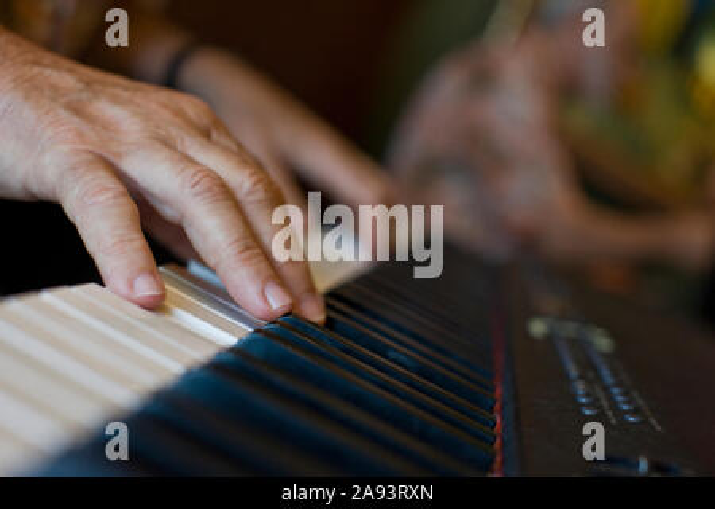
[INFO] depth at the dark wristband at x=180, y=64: 58 cm.
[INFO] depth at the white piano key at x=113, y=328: 28 cm.
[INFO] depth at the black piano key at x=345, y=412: 28 cm.
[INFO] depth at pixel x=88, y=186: 31 cm.
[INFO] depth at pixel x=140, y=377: 27 cm.
